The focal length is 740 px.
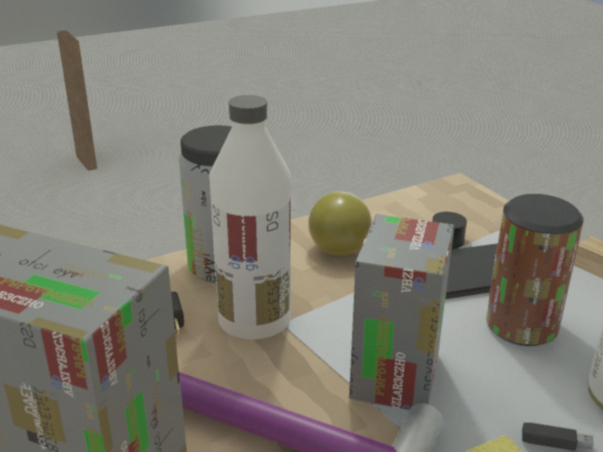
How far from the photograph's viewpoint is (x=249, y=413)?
0.544 meters

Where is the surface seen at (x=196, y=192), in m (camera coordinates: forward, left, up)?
(0.683, 0.095, 0.031)

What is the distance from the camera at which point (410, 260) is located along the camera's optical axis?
52.7 centimetres

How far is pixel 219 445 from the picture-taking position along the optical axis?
21.67 inches

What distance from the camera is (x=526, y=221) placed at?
0.594m

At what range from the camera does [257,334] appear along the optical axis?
25.73 inches

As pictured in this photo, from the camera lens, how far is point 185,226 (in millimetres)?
721

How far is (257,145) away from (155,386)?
0.787 ft

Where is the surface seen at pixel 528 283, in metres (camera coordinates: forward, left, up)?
(0.612, -0.190, -0.048)

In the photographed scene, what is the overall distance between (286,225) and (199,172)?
0.345ft

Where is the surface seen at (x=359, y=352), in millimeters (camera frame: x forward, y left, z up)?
(564, -44, -96)

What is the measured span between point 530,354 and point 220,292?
27.6cm

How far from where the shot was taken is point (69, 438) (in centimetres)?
37.2

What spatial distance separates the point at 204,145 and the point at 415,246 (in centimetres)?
23.3

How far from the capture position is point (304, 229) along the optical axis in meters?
0.829

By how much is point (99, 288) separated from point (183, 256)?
411 millimetres

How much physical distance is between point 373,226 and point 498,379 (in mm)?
172

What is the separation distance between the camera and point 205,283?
73.4 centimetres
